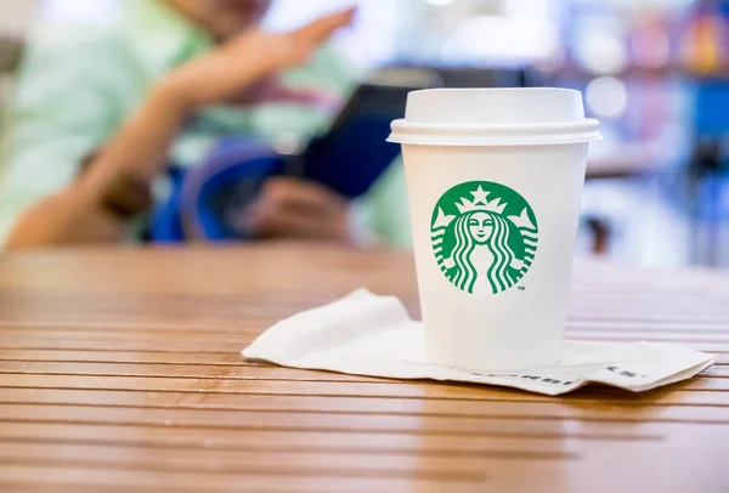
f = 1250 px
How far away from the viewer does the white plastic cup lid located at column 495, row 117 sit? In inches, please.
It's 18.8 in away.

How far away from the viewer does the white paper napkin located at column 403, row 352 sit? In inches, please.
It's 20.6 in away.

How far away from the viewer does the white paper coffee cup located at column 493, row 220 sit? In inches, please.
It's 19.0 in away.

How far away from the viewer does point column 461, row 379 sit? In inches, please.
It's 19.0 in away.

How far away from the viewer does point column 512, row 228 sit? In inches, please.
It's 19.0 in away.

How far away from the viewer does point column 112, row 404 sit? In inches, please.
It's 18.2 in away.

